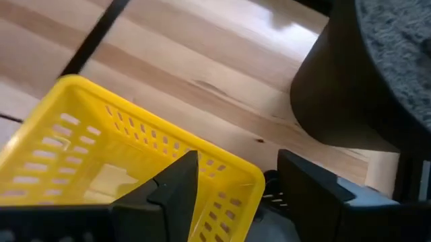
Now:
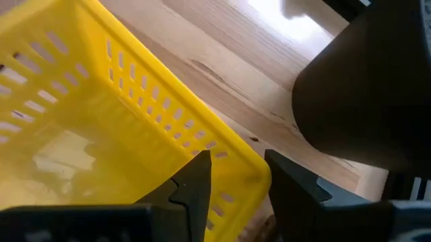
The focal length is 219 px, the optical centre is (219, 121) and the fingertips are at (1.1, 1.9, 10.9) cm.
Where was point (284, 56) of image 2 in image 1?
[277, 63]
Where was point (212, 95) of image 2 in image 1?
[218, 108]
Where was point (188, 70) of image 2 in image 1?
[195, 90]
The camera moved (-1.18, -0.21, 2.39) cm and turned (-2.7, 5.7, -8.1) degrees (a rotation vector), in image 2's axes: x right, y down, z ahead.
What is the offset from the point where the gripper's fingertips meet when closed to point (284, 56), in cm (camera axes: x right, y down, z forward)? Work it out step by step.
Same point in image 1: (277, 63)
Lens distortion: small
Without the rotation = (277, 63) rotated by (2.7, -5.7, 8.1) degrees = (263, 60)
Parallax in x = 263 - 284 = -21 px
Pixels from centre = 263 - 219 = 44 px
Depth = (focal length * move right - pixels from centre * move ahead) / parallax = (219 * (-1.18) - 44 * 2.39) / (-21) = (-258.42 - 105.16) / (-21) = -363.58 / (-21) = 17.3 cm
Right of the camera = (x - centre x) * depth / focal length = (284 - 219) * 17.3 / 219 = 5.1 cm
Down from the camera = (y - centre y) * depth / focal length = (56 - 121) * 17.3 / 219 = -5.1 cm
Offset = (right, down, depth) - fingertips = (5.1, -5.1, 17.3) - (1.1, 1.9, 10.9) = (4.0, -7.0, 6.4) cm
Would the fingertips close on that exact spot? no
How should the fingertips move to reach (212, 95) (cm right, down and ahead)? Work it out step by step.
Same point in image 1: (218, 108)
Lens distortion: small
Without the rotation = (218, 108) rotated by (2.7, -5.7, 8.1) degrees = (199, 96)
Parallax in x = 199 - 212 = -13 px
Pixels from centre = 199 - 219 = -20 px
Depth = (focal length * move right - pixels from centre * move ahead) / parallax = (219 * (-1.18) - (-20) * 2.39) / (-13) = (-258.42 - (-47.8)) / (-13) = -210.62 / (-13) = 16.2 cm
Right of the camera = (x - centre x) * depth / focal length = (212 - 219) * 16.2 / 219 = -0.5 cm
Down from the camera = (y - centre y) * depth / focal length = (95 - 121) * 16.2 / 219 = -1.9 cm
Offset = (right, down, depth) - fingertips = (-0.5, -1.9, 16.2) - (1.1, 1.9, 10.9) = (-1.6, -3.8, 5.3) cm
Would the fingertips close on that exact spot? no
